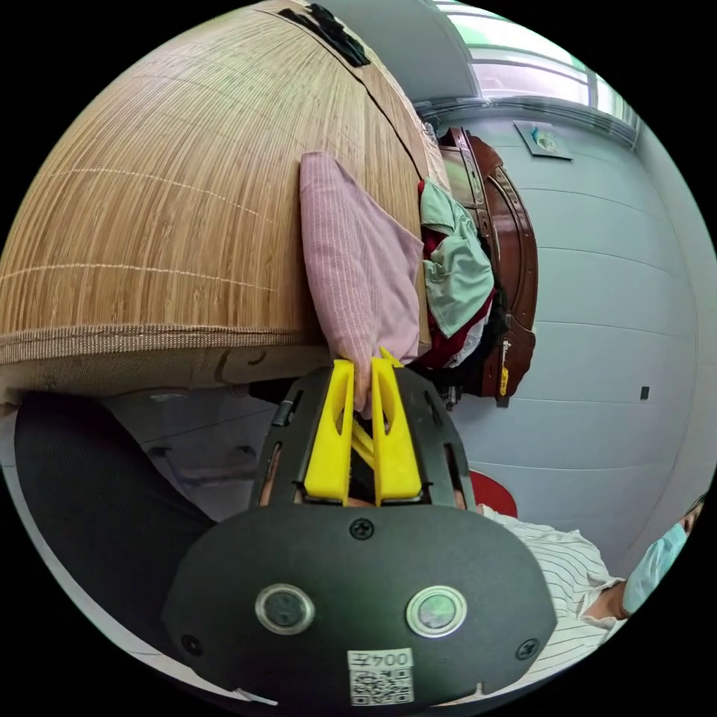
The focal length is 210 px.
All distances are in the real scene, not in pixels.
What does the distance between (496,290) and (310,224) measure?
1081 mm

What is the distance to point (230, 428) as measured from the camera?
28.00 inches

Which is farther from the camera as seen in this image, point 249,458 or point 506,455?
point 506,455

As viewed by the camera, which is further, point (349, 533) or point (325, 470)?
point (325, 470)

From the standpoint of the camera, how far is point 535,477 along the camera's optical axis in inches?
52.97

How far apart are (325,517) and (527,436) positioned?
2040mm

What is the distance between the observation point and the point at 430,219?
0.645 m

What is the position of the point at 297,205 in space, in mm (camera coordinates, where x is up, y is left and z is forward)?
(187, 73, 199)

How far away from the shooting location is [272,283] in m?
0.186

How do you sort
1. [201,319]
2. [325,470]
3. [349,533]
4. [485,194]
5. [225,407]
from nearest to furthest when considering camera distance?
[349,533]
[325,470]
[201,319]
[225,407]
[485,194]

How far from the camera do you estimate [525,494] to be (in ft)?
4.541

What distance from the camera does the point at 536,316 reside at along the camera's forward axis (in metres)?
1.261

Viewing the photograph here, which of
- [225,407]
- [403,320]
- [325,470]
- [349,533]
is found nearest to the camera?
[349,533]

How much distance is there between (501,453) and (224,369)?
2071 mm

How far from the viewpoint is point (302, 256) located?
0.710 ft

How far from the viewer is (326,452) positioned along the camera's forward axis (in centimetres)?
7.2

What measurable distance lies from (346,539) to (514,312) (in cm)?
176.6

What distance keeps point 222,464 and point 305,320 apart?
0.660 meters

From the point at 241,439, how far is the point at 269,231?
82.1 cm

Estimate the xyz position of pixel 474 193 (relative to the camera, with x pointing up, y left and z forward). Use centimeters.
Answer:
(133.2, -88.4, 115.5)

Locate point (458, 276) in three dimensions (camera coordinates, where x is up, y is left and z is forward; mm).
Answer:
(308, -342, 646)

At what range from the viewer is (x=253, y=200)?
15.0cm

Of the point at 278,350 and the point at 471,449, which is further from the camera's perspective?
the point at 471,449
